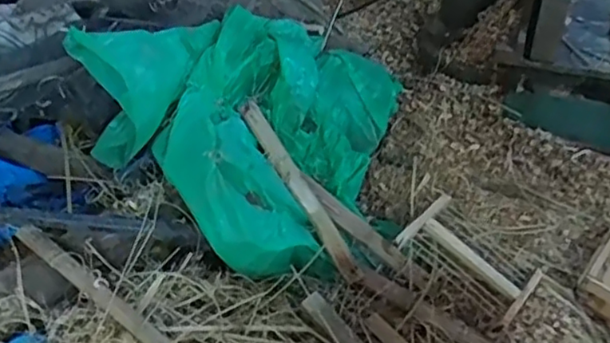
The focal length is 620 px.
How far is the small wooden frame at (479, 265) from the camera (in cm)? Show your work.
Edges: (407, 225), (523, 305)
Real size ~ 15.0 cm
Size in the image = sqrt((523 - 407)**2 + (305 - 225)**2) = 141 px
Depth = focal length * real size / size in the image = 620 * 15.0 / 141 = 66.0 cm
